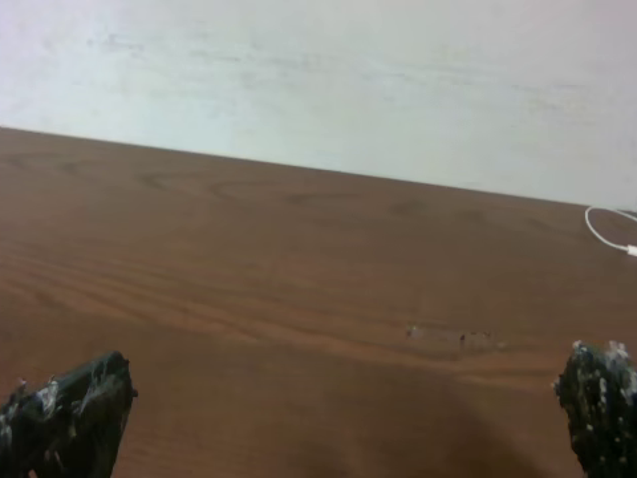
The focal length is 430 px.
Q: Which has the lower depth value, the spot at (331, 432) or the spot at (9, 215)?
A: the spot at (331, 432)
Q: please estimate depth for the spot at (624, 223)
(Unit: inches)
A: roughly 20.9 in
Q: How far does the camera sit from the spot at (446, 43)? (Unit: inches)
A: roughly 20.3 in
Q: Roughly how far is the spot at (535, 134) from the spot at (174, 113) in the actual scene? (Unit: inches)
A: roughly 19.8 in
